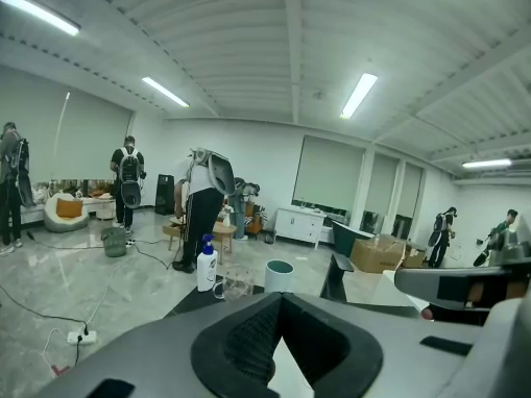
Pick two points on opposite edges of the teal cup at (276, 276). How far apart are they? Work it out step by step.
Actual size ~ 7.2 cm
Opposite edges: (264, 275), (291, 278)
Apparent size = sqrt((291 - 264)**2 + (278 - 275)**2) = 27 px
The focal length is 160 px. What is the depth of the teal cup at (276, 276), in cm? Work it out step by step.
Depth = focal length * actual size / apparent size = 160 * 7.2 / 27 = 42.7 cm
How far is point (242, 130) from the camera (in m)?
3.58
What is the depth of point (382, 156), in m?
3.43
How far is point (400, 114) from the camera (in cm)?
207.3
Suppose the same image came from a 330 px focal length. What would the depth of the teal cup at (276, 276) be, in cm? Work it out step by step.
Depth = focal length * actual size / apparent size = 330 * 7.2 / 27 = 88.0 cm
